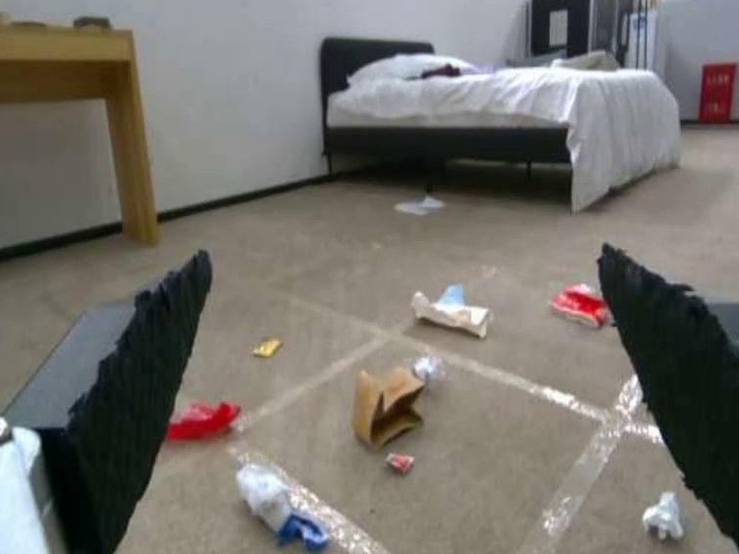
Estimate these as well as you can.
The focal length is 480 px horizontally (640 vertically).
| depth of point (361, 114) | 342.1 cm |
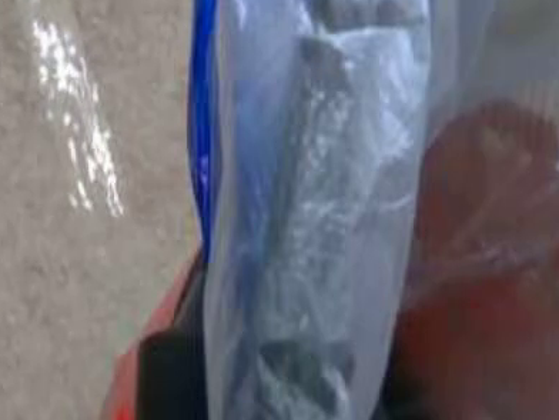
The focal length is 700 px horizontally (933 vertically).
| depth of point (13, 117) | 49.7 cm |
